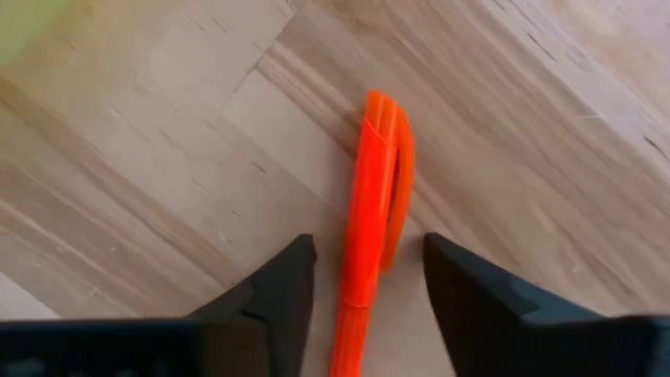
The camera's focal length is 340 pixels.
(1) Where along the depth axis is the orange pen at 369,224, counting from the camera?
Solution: About 9.3 cm
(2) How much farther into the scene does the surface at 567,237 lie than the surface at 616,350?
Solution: About 6.5 cm
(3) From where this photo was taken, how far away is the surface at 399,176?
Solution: About 9.6 cm
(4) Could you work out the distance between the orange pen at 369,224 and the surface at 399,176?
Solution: About 1.6 cm
